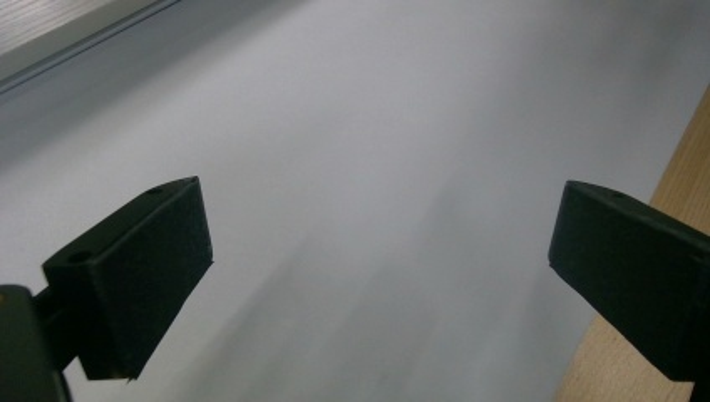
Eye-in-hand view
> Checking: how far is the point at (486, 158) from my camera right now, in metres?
0.160 metres
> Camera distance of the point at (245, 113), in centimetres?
16.7 centimetres
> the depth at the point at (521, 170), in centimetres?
15.8 centimetres
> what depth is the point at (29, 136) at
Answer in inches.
6.1 inches
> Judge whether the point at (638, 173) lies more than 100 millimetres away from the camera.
Yes
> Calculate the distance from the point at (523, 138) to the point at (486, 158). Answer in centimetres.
2.3 centimetres
